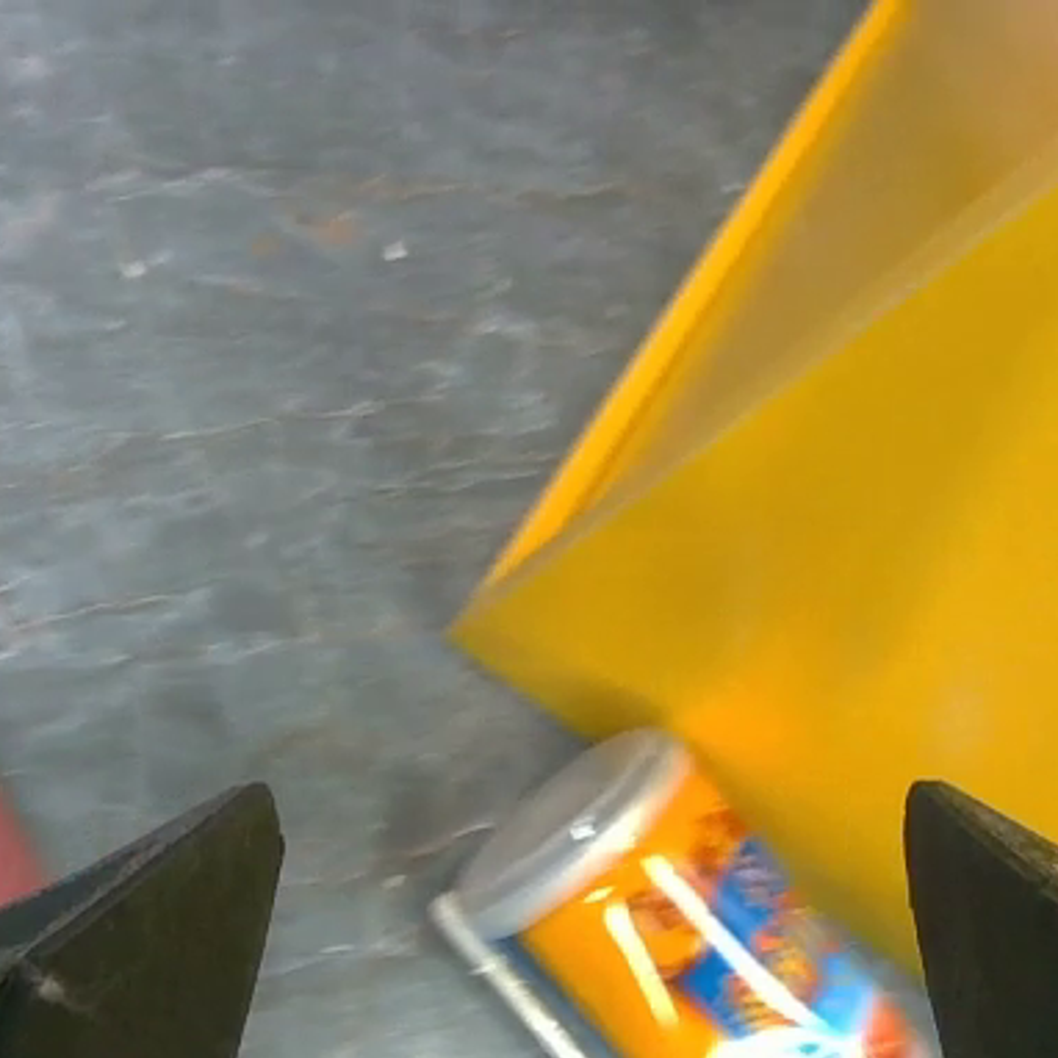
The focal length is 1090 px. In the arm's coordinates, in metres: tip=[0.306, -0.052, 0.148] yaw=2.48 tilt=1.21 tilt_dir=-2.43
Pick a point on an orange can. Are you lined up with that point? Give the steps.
Orange can: pixel (760, 1053)
Where the gripper would land, going straight down: (341, 881)
Offset right in the picture: about 0.081 m
Offset up in the picture: about -0.040 m
Picture right, in the arm's axes = (cos(yaw), sin(yaw)) = (cos(2.48), sin(2.48)) = (-0.789, 0.614)
Picture up, in the arm's axes = (-sin(yaw), cos(yaw)) = (-0.614, -0.789)
Move = offset right * picture right + offset up * picture up = 0.081 * (-0.789, 0.614) + (-0.040) * (-0.614, -0.789) = (-0.039, 0.081) m
New position = tip + move = (0.306, -0.052) + (-0.039, 0.081) = (0.267, 0.029) m
Distance to move = sqrt((-0.039)^2 + 0.081^2) = 0.090 m
Lined up (within 0.02 m)? 0.090 >= 0.02, so no
